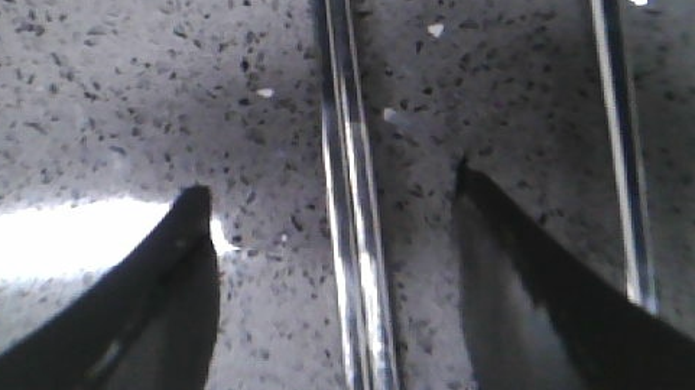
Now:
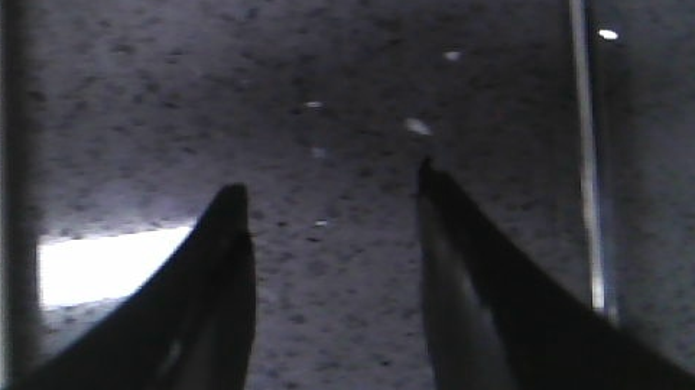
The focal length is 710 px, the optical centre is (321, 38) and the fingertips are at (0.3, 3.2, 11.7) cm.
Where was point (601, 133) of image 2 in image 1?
[633, 127]
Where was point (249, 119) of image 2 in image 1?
[187, 112]
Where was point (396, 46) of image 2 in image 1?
[364, 20]
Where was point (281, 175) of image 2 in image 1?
[230, 179]
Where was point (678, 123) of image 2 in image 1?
out of view
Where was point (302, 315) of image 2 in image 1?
[267, 350]
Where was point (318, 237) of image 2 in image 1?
[281, 255]
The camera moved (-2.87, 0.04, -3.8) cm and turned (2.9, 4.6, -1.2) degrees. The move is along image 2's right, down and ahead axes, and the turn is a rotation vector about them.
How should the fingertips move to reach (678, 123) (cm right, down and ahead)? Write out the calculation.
Match in image 1: out of view, so can't triangulate
Depth ≈ 20.7 cm
Right of the camera = (x - centre x) · depth / focal length = (678 - 321) · 20.7 / 710 = 10.4 cm
Down from the camera = (y - centre y) · depth / focal length = (123 - 38) · 20.7 / 710 = 2.5 cm
From the fingertips = (right, down, depth) - fingertips = (10.4, 2.5, 20.7) - (0.3, 3.2, 11.7) = (10.1, -0.7, 9.0) cm
Between the fingers? no
